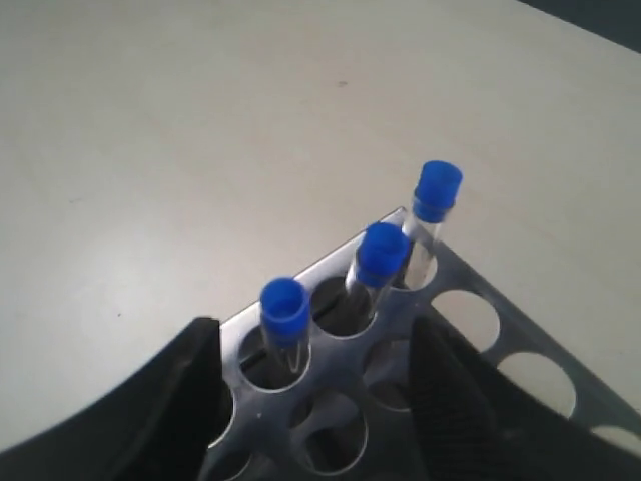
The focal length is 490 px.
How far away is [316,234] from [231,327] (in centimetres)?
13.7

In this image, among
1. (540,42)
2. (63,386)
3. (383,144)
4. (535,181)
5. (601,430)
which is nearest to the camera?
(601,430)

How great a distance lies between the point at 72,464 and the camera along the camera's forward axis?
0.061 meters

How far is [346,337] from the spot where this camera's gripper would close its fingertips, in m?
0.029

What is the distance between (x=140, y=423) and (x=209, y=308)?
7.46 inches

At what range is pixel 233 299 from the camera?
0.261 meters

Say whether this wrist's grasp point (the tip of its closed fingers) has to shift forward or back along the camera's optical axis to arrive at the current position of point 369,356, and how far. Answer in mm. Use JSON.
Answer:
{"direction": "forward", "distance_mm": 27}

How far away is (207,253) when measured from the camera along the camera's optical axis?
0.281 meters

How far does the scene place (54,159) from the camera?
1.119 ft

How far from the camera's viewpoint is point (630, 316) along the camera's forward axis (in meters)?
0.243

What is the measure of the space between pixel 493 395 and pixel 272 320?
52mm

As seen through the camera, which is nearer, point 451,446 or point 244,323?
point 451,446

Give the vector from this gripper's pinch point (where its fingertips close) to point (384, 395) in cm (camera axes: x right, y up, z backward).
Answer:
(1.9, -1.9, -2.3)

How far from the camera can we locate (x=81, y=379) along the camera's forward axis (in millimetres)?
238

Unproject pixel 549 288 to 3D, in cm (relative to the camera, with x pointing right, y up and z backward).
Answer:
(11.8, -3.5, -25.5)

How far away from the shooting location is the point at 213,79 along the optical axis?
0.393 m

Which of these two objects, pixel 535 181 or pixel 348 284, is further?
pixel 535 181

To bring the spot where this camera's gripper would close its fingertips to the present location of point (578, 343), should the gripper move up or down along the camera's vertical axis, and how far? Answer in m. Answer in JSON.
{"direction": "down", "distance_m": 0.026}

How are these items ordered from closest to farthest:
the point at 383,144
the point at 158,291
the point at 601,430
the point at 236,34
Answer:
the point at 601,430 → the point at 158,291 → the point at 383,144 → the point at 236,34

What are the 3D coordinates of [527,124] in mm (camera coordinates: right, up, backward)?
(141, 64, -337)

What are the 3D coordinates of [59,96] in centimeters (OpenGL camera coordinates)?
(-20.3, 9.6, -38.9)

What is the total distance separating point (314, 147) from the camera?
0.334 metres

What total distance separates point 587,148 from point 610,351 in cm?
14.2

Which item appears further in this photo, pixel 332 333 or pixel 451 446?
pixel 332 333

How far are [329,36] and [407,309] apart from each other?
0.328 metres

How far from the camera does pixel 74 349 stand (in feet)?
0.814

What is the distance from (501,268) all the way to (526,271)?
0.041 feet
